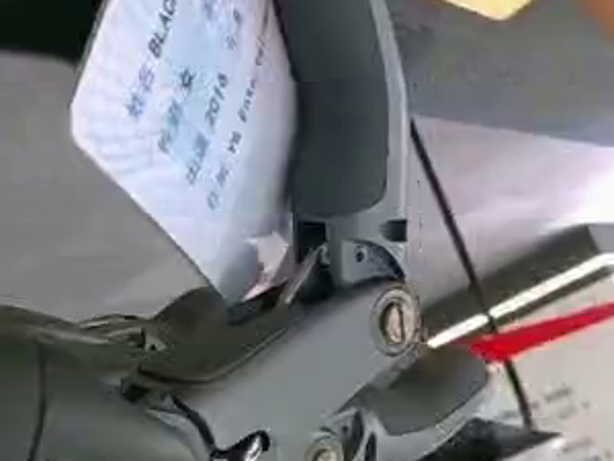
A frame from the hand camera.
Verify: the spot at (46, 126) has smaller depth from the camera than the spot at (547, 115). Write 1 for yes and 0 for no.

1

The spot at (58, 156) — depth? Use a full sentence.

The depth of the spot at (58, 156) is 2.18 m.

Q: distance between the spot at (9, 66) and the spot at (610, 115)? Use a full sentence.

A string stretched from the spot at (9, 66) to the spot at (610, 115) would measure 2.43 m.

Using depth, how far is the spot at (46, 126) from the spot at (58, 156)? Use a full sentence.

The distance separating the spot at (46, 126) and the spot at (58, 156) is roughly 0.16 m.

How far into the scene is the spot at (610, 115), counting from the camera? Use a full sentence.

The spot at (610, 115) lies at roughly 3.41 m from the camera.

